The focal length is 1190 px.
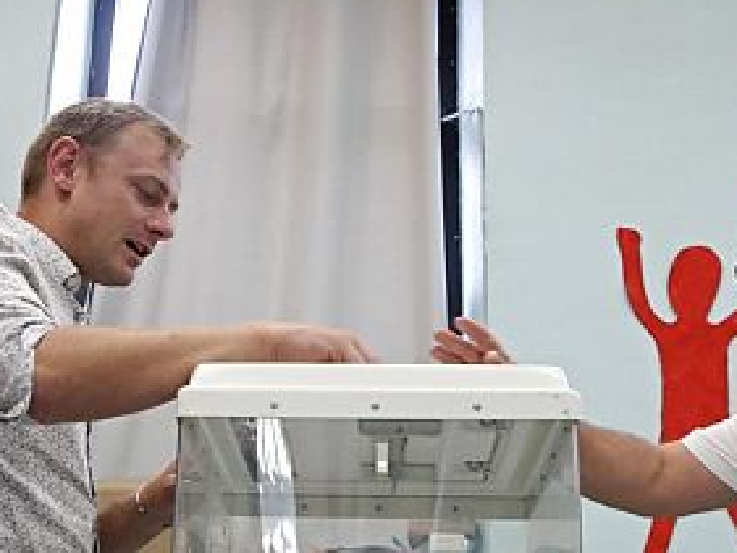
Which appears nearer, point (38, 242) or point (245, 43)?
point (38, 242)

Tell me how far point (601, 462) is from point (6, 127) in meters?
1.79

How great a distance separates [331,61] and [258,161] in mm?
316

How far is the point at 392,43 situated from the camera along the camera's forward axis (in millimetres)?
3034

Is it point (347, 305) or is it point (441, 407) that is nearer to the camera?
point (441, 407)

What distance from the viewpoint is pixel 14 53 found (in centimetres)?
286

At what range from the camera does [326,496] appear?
1112 mm

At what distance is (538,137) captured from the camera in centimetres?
276

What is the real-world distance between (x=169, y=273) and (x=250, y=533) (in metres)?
1.72

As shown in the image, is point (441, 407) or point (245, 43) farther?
point (245, 43)

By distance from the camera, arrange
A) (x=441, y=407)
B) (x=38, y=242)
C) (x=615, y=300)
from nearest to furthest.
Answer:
(x=441, y=407)
(x=38, y=242)
(x=615, y=300)

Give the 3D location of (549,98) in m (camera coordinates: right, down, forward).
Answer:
(0.42, -0.41, 2.79)

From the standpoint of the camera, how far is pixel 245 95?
2948 mm

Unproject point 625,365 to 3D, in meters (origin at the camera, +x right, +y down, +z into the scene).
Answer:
(0.54, 0.19, 2.55)

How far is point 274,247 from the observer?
2.76m

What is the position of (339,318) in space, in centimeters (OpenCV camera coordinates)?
(-7, 10, 269)

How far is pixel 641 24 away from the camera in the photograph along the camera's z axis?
9.47ft

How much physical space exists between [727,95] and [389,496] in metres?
1.97

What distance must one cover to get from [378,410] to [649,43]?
2098 millimetres

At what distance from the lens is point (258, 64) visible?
3.00 metres

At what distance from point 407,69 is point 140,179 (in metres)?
1.72

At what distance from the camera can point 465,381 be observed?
1.01 m

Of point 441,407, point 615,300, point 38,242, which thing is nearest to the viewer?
point 441,407
